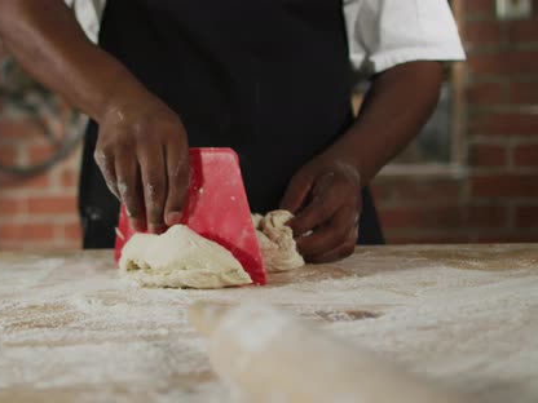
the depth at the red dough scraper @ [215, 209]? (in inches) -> 48.9 inches
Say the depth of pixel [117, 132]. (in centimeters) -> 120.6 centimeters
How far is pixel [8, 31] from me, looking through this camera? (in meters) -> 1.371 meters
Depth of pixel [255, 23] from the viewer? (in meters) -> 1.475 meters
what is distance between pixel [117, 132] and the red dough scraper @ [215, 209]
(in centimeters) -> 14.9 centimeters
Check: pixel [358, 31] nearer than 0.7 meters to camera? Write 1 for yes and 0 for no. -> 0
